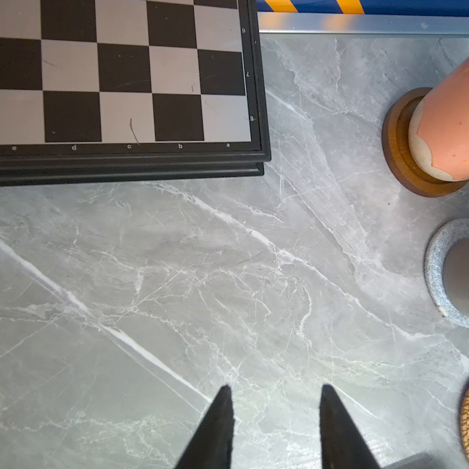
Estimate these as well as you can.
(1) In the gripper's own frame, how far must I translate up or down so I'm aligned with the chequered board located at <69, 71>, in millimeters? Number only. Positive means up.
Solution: 98
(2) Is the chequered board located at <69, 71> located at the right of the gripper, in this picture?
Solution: No.
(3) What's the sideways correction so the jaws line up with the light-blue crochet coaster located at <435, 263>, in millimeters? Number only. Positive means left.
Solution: -164
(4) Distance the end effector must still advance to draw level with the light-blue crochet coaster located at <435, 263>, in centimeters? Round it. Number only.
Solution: 18
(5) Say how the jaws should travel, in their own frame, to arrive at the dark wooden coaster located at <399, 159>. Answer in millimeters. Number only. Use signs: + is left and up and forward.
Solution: [-127, 28, 226]
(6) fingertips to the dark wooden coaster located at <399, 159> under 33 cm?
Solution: Yes.
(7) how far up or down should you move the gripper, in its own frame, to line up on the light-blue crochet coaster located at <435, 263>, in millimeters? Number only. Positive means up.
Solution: -61
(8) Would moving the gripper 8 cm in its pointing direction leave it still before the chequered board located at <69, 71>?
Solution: Yes.
